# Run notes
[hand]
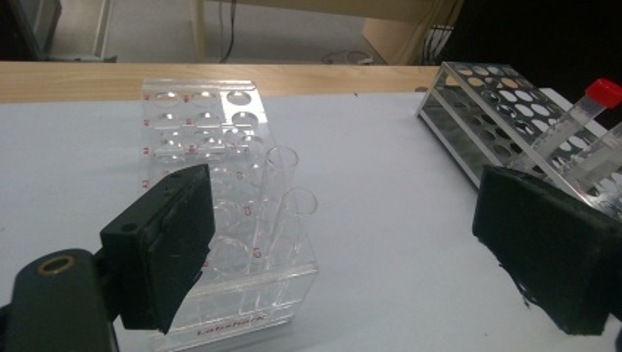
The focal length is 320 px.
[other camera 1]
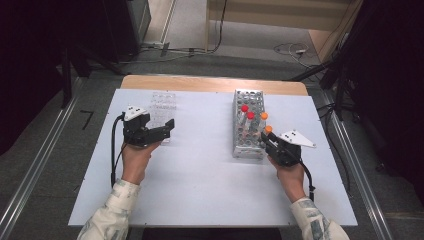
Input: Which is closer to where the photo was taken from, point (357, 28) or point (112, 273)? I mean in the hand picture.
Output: point (112, 273)
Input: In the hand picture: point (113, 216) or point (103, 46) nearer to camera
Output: point (113, 216)
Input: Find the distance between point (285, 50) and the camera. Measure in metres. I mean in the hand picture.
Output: 1.86 metres
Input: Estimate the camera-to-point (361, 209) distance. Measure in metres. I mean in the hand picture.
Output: 0.28 metres
